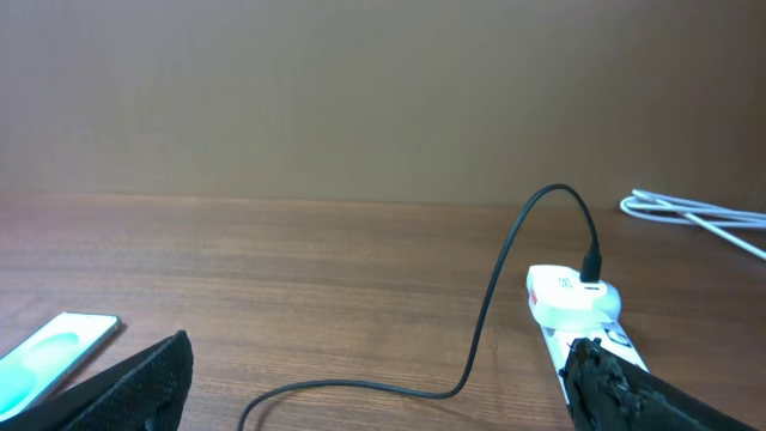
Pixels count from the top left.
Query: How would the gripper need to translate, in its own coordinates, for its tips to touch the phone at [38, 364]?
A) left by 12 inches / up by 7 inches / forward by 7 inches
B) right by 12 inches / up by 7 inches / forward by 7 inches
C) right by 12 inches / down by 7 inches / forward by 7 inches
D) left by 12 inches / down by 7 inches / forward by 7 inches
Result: D) left by 12 inches / down by 7 inches / forward by 7 inches
